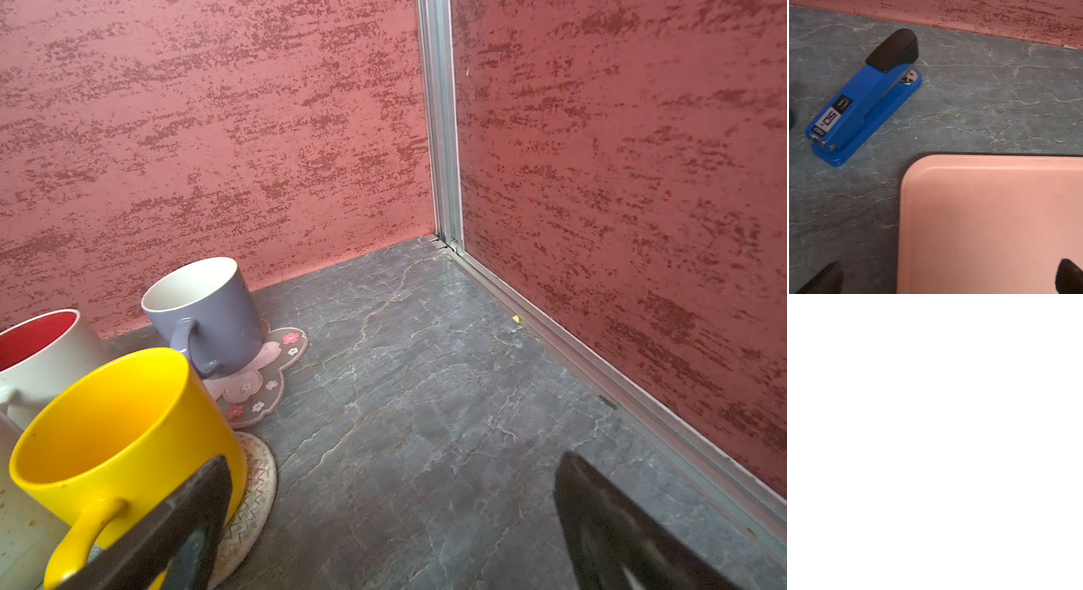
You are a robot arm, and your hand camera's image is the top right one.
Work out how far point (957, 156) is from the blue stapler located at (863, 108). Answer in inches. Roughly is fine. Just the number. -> 4
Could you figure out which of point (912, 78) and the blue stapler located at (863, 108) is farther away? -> point (912, 78)
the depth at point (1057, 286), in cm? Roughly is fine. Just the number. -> 9
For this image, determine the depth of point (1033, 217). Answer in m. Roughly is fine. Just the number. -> 0.20
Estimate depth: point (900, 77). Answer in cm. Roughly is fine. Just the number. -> 24
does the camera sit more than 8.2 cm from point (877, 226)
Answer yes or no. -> yes
